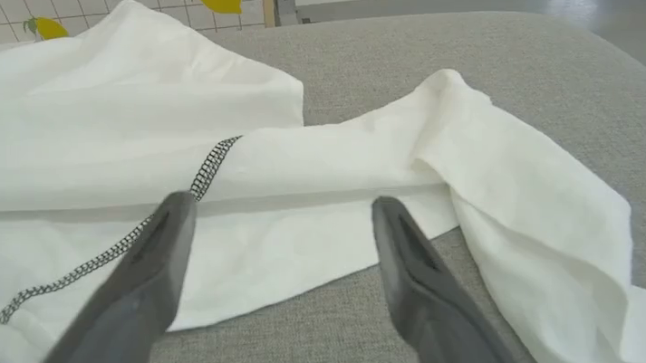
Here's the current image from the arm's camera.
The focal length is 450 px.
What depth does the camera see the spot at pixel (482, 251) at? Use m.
0.199 m
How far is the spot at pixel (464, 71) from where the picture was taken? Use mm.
323 mm
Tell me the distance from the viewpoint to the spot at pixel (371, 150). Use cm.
22.2 cm
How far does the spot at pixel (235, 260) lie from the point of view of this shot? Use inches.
7.5 in
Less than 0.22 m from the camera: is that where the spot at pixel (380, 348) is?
yep
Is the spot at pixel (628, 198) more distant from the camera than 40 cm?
nope
